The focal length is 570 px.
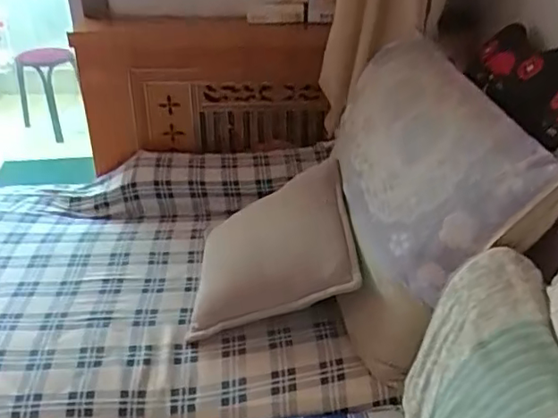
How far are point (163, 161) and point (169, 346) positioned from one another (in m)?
0.698

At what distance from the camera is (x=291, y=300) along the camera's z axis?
4.059 feet

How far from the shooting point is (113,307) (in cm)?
138.4

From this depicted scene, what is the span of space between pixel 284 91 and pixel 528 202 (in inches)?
38.15

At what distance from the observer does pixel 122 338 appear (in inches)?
51.49

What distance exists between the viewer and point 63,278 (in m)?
1.461

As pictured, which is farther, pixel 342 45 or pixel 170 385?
pixel 342 45

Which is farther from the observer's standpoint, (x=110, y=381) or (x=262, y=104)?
(x=262, y=104)

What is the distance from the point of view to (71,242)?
1.607 meters

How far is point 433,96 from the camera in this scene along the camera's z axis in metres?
1.271

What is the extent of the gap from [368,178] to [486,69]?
0.381 metres

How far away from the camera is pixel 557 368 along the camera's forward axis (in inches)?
30.00

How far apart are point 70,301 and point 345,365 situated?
2.254 ft

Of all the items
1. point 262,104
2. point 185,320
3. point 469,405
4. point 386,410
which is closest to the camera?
point 469,405

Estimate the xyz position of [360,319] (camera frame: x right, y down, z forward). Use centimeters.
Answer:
(17.4, 23.5, 121.2)

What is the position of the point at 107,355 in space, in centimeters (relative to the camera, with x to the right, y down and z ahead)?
(-37.9, 32.6, 126.6)

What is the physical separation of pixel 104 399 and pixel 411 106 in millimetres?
918

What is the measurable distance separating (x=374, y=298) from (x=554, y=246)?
0.362 metres

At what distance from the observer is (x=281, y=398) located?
3.878 ft

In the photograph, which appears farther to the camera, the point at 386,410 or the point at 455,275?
the point at 386,410

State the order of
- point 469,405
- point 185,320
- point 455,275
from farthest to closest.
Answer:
point 185,320, point 455,275, point 469,405

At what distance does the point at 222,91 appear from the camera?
5.778 ft

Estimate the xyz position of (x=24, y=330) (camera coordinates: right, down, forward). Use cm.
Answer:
(-59.0, 28.3, 132.8)
